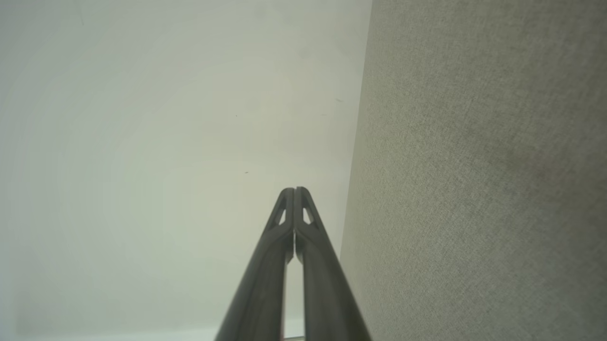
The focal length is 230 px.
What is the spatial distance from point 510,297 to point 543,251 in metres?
0.039

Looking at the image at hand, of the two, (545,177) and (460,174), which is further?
(460,174)

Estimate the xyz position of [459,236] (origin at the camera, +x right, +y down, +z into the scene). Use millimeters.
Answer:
(118, 37, 173)

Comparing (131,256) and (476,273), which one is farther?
(131,256)

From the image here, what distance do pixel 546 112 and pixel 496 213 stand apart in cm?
6.4

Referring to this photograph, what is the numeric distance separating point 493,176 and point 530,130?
3.5 centimetres

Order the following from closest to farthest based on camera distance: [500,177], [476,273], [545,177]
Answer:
[545,177] < [500,177] < [476,273]

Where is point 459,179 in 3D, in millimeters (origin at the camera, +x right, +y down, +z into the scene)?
(117, -6, 172)

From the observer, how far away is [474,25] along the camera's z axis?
14.9 cm

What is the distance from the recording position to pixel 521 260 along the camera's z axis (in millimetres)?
129

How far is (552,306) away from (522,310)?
19 mm

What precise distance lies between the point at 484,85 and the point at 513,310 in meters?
0.143

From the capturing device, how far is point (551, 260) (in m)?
0.114

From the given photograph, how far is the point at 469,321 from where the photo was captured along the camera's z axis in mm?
171

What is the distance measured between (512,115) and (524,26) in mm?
47

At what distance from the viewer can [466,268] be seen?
16.9 cm

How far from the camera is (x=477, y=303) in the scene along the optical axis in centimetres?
16.1

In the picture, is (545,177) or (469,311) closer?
(545,177)

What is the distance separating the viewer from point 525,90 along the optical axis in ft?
0.395

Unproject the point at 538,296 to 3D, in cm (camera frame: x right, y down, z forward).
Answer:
(13.0, 6.0, 12.0)

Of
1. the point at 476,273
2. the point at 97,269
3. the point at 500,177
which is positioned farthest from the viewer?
the point at 97,269

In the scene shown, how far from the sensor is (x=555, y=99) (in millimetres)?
106

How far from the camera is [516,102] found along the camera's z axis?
0.126 m
